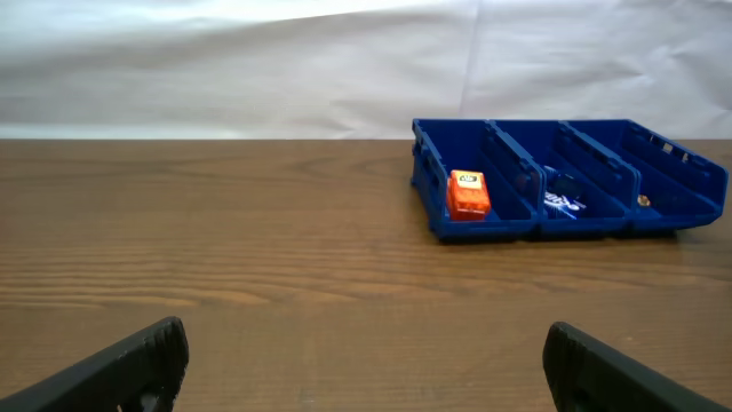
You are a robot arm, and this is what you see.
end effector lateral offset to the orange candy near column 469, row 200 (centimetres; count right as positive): +9.6
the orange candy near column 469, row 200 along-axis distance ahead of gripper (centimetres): 27.9
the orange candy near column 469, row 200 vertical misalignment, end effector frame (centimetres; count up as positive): -9.0
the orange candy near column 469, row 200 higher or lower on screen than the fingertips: higher
